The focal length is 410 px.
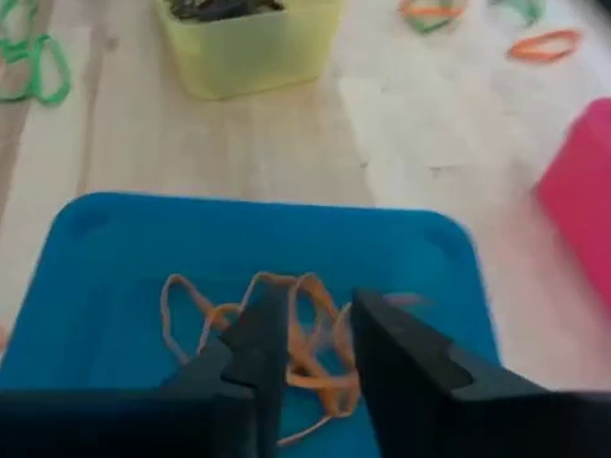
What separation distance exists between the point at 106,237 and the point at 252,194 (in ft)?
0.331

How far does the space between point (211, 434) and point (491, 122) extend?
0.352 meters

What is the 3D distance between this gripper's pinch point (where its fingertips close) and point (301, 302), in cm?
12.2

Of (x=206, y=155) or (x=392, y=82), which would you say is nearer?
(x=206, y=155)

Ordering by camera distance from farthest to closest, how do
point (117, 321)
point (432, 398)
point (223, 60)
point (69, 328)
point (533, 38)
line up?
point (533, 38)
point (223, 60)
point (117, 321)
point (69, 328)
point (432, 398)

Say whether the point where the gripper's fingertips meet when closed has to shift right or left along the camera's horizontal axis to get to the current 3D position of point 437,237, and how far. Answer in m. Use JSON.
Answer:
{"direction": "right", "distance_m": 0.058}

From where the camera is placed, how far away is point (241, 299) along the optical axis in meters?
0.227

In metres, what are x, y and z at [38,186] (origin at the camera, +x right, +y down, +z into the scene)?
(-0.172, -0.027, 0.255)

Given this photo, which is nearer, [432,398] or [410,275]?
[432,398]

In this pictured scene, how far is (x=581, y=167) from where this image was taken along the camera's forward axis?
0.822ft

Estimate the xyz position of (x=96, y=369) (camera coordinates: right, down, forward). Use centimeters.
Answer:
(-10.5, 7.1, 20.0)

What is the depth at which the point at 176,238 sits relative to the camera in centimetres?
20.7

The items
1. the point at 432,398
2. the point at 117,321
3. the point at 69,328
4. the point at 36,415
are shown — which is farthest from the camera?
the point at 117,321

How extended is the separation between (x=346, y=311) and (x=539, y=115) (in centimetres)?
24.6

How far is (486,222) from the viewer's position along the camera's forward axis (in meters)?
0.281

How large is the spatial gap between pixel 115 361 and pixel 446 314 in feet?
0.541

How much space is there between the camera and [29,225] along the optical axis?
0.787 feet

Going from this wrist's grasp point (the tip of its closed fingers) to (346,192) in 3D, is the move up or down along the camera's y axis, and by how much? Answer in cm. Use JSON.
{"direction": "up", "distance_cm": 4.3}

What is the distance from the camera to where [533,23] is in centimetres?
42.0

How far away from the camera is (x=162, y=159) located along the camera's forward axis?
10.93 inches

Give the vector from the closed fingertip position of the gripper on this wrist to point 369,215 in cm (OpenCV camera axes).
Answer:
(2.5, -2.5, 8.8)

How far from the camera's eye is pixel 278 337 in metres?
0.078

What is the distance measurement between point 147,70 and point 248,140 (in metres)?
0.111

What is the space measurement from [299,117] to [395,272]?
0.148 meters

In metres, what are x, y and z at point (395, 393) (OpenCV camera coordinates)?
(0.016, 0.030, 0.075)

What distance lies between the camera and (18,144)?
271 millimetres

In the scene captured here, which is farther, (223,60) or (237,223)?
(223,60)
